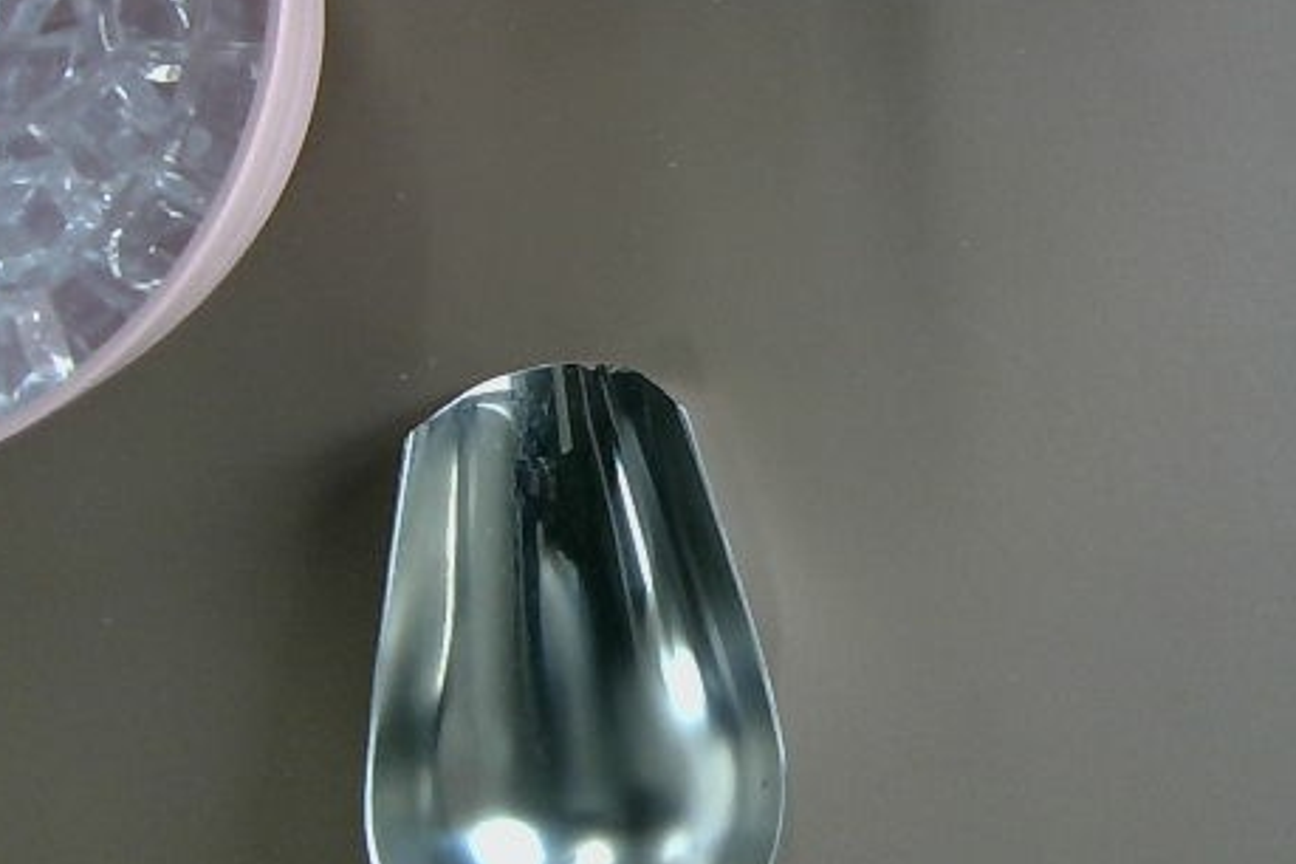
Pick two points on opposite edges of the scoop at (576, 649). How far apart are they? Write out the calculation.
Physical size ≈ 9.0 cm
Opposite edges: (379, 649), (758, 649)
Apparent size = 758 − 379 = 379 px
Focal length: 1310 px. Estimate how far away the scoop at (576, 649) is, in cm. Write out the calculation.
Distance from the camera = focal length × physical size ÷ apparent size = 1310 × 9.0 ÷ 379 = 31.1 cm
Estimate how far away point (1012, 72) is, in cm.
34.5
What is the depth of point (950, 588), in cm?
34.3
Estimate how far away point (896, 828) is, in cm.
34.2
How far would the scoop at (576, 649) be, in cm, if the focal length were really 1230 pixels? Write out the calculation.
Distance from the camera = focal length × physical size ÷ apparent size = 1230 × 9.0 ÷ 379 = 29.2 cm
